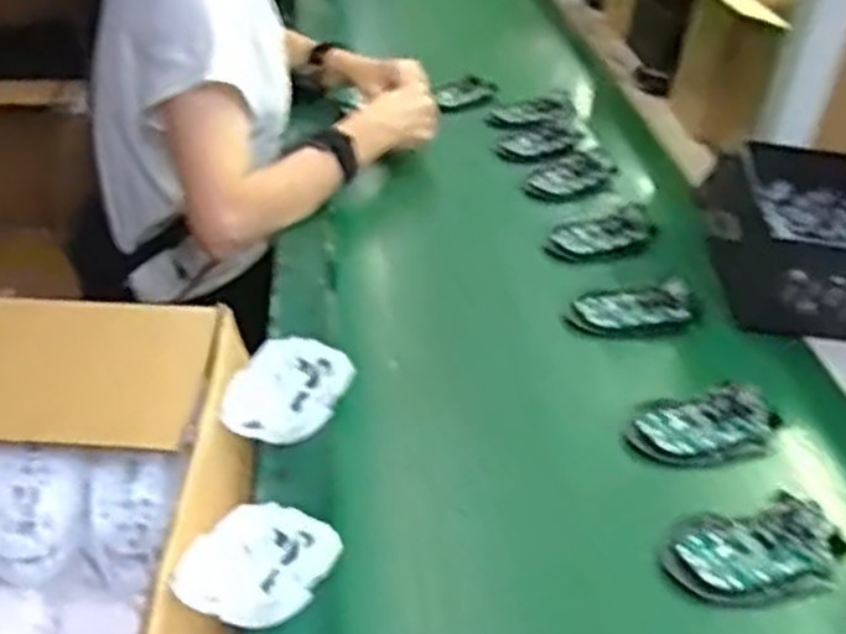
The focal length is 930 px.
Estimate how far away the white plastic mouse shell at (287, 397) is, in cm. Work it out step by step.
Edges: (316, 339), (256, 441)
True span ≈ 8.7 cm
Span in pixels = √((316 − 256)² + (441 − 339)²) = 118 px
Distance = focal length × true span ÷ span in pixels = 930 × 8.7 ÷ 118 = 68.6 cm
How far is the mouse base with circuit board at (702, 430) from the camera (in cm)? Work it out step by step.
Edges: (627, 445), (776, 410)
True span ≈ 11.2 cm
Span in pixels = √((776 − 627)² + (445 − 410)²) = 153 px
Distance = focal length × true span ÷ span in pixels = 930 × 11.2 ÷ 153 = 68.1 cm
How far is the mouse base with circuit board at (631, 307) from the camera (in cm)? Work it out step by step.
Edges: (565, 322), (696, 302)
True span ≈ 11.4 cm
Span in pixels = √((696 − 565)² + (322 − 302)²) = 133 px
Distance = focal length × true span ÷ span in pixels = 930 × 11.4 ÷ 133 = 79.7 cm
